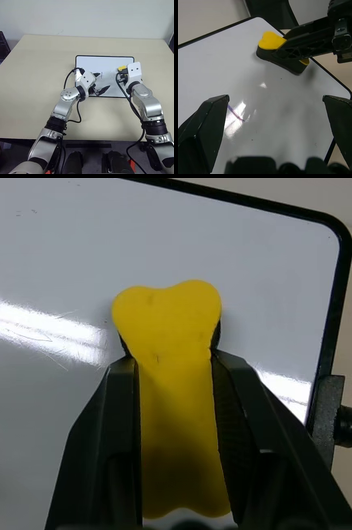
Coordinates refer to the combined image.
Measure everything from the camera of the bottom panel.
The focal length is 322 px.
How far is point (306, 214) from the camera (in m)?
0.13
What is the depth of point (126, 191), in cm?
13.2
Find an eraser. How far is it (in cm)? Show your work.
Position in the image: (170, 351)
Edges: (164, 288), (188, 508)
Apparent size = sqrt((188 - 164)^2 + (508 - 288)^2) = 221 px
True size: about 6.8 cm
Depth = focal length * true size / apparent size = 322 * 6.8 / 221 = 9.9 cm
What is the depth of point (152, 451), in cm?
9.4
